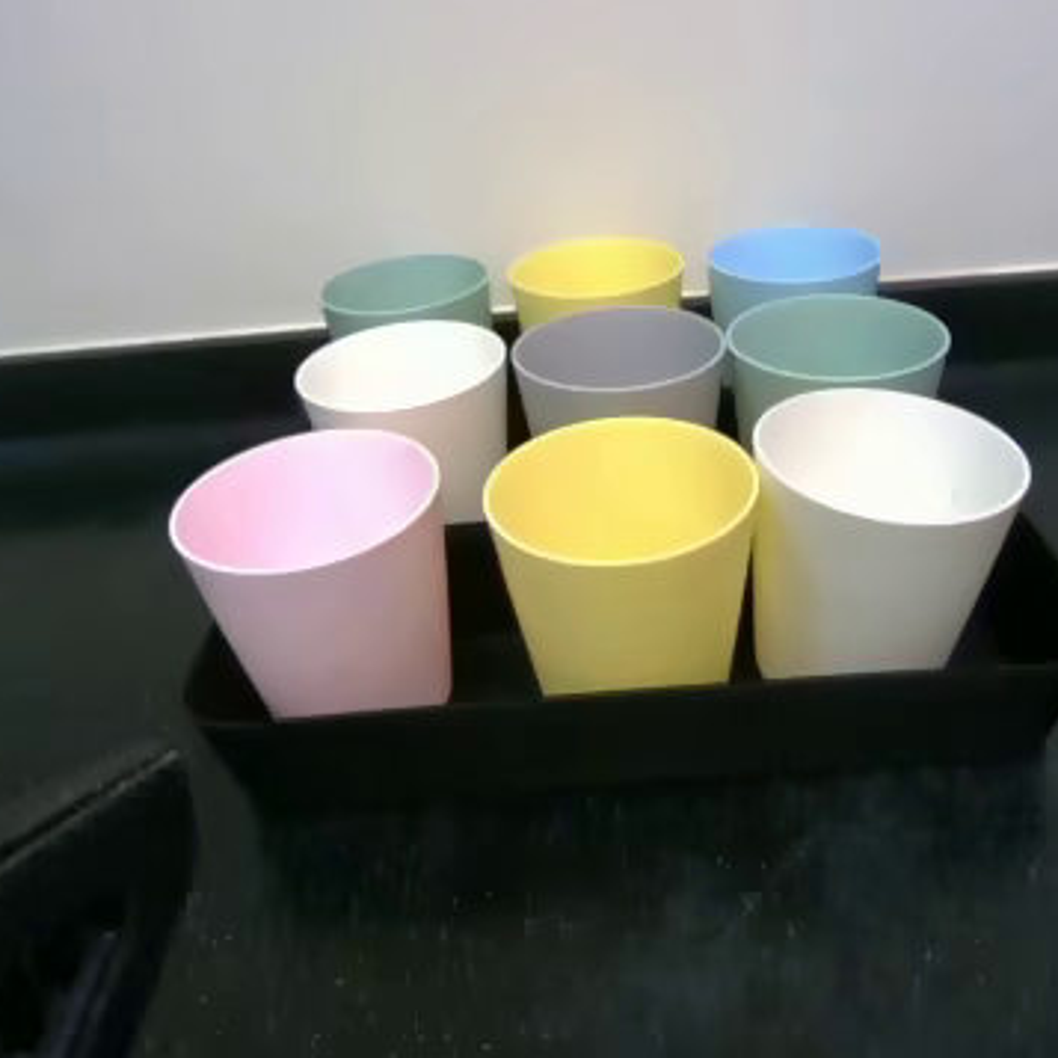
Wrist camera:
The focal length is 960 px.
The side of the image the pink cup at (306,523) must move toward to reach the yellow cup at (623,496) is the right.
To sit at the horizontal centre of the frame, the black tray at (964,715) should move left.
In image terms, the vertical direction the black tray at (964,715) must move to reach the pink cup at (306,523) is up.
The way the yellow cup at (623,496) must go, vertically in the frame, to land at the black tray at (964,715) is down.
